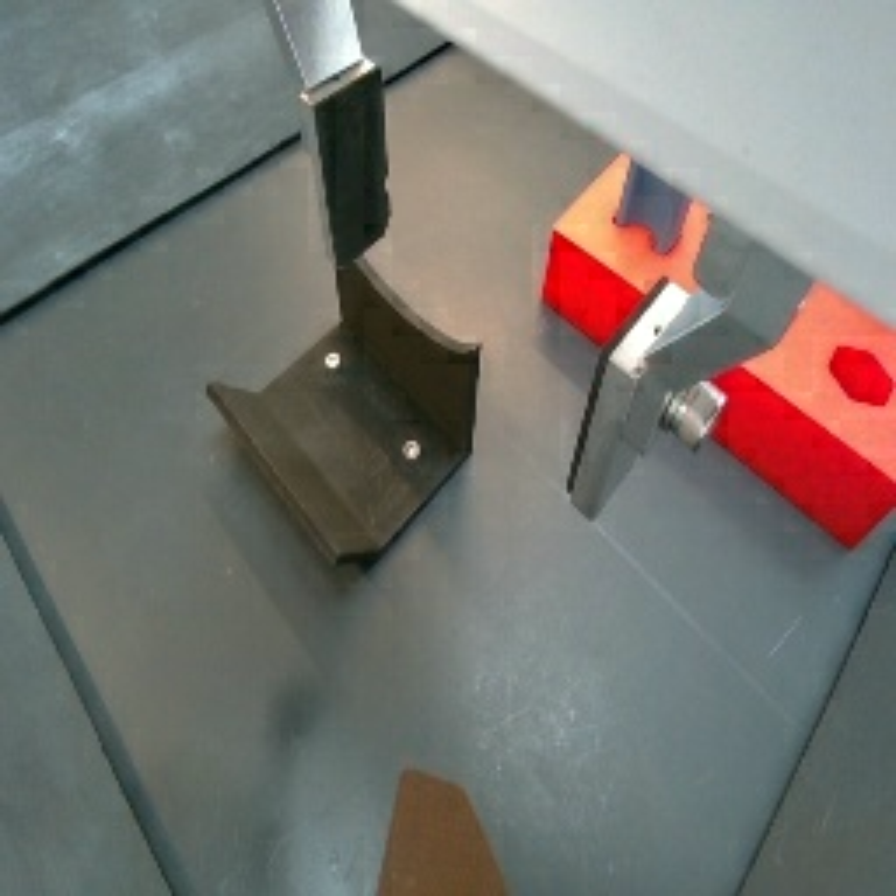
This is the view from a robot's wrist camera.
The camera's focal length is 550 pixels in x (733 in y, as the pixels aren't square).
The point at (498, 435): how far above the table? It's 0.0 cm up.
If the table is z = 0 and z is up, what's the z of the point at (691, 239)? It's 5.1 cm up.
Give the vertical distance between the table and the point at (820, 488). It's 1.9 cm up.
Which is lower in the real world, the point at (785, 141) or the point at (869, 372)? The point at (869, 372) is lower.
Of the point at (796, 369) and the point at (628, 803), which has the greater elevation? The point at (796, 369) is higher.
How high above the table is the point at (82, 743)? It's 1.7 cm up.
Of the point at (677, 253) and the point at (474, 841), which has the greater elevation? The point at (474, 841) is higher.
